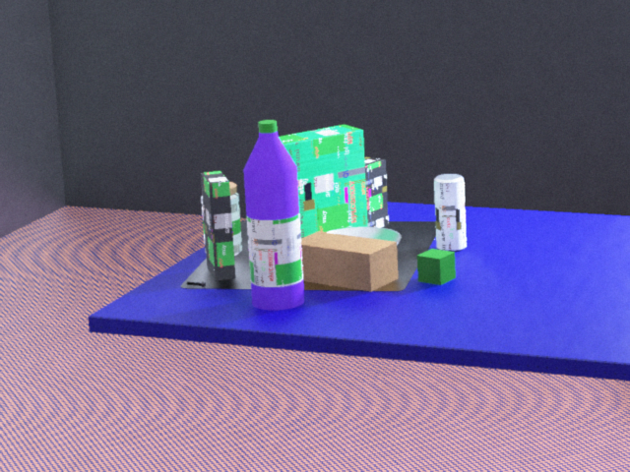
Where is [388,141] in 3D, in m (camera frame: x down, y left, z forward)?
(-0.327, -0.252, 7.446)

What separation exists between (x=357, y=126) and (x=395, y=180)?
0.746 feet

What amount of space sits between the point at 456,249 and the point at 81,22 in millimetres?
4182

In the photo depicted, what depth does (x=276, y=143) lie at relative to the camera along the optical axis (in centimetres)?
355.5

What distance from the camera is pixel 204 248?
13.096 feet

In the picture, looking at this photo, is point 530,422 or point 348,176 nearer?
point 348,176

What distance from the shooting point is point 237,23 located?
7.566 meters

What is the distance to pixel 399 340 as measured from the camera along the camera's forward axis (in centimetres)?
341.3

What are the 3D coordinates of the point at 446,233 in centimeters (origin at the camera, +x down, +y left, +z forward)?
(-0.4, -23.5, 386.6)

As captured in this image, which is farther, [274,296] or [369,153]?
[369,153]

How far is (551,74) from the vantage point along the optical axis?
7133 mm

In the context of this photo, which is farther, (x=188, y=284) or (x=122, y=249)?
(x=122, y=249)

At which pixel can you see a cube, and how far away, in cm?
(436, 266), 368.4 cm

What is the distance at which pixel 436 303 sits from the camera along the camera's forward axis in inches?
141.39

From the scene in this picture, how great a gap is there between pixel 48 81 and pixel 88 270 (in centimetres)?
99.4

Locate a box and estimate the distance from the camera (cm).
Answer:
(348, 261), 368.0 cm

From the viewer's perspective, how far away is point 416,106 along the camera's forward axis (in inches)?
290.02

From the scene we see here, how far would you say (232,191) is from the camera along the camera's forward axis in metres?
3.896

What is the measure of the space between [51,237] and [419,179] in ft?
4.340
